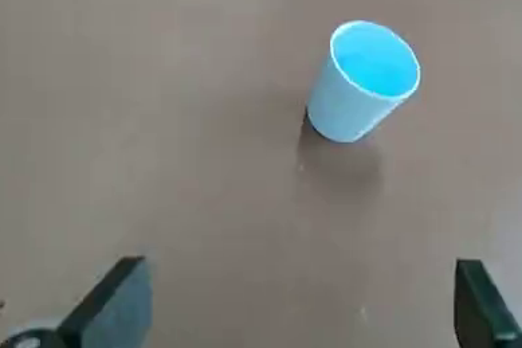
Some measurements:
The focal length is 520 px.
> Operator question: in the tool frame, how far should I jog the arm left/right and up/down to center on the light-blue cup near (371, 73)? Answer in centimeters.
3.6 centimeters to the right and 3.4 centimeters up
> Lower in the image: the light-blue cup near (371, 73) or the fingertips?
the fingertips
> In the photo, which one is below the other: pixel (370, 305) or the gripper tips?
pixel (370, 305)
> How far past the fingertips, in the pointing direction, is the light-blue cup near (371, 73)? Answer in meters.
0.297 meters
